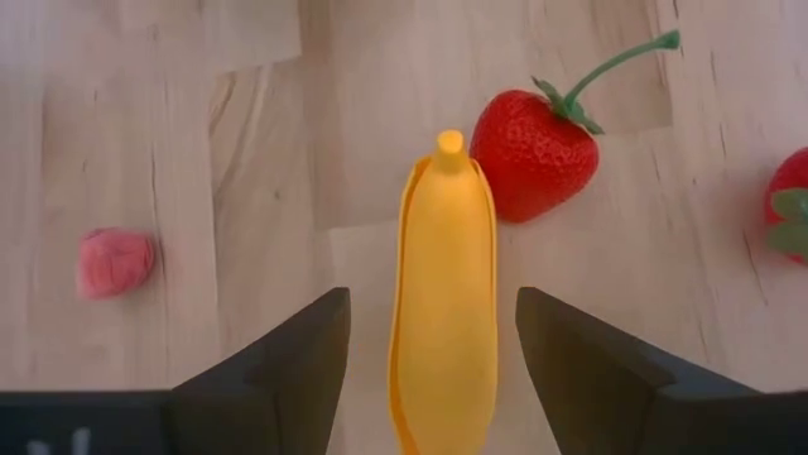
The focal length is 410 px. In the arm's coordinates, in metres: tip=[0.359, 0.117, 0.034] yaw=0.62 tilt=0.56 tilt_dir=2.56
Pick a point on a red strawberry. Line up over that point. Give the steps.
Red strawberry: at (787, 191)
Going straight down, the gripper lands at: (444, 299)
Offset right in the picture ≈ 0.097 m
Offset up in the picture ≈ 0.031 m
Picture right, in the arm's axes = (cos(yaw), sin(yaw)) = (cos(0.62), sin(0.62)) = (0.814, 0.581)
Picture up, in the arm's axes = (-sin(yaw), cos(yaw)) = (-0.581, 0.814)
Move = offset right * picture right + offset up * picture up = 0.097 * (0.814, 0.581) + 0.031 * (-0.581, 0.814) = (0.061, 0.082) m
Goal = tip + move = (0.359, 0.117) + (0.061, 0.082) = (0.420, 0.199) m
Distance to move = sqrt(0.061^2 + 0.082^2) = 0.102 m
Lined up already (within 0.02 m)? 0.102 >= 0.02, so no
